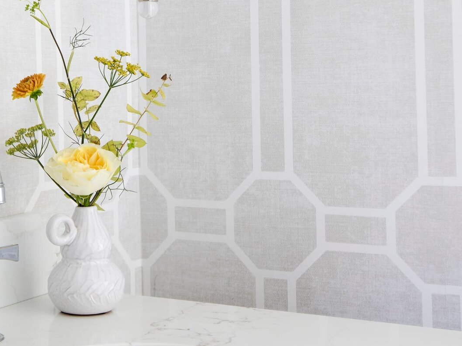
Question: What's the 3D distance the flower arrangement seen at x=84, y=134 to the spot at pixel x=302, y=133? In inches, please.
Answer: roughly 11.3 inches

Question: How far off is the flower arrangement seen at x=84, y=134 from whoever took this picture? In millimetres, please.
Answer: roughly 1477 millimetres

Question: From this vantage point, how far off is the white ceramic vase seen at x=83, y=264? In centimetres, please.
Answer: roughly 141.6 centimetres

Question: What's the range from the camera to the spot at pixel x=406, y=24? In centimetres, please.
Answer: roughly 154.0 centimetres

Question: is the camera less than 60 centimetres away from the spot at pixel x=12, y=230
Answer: no

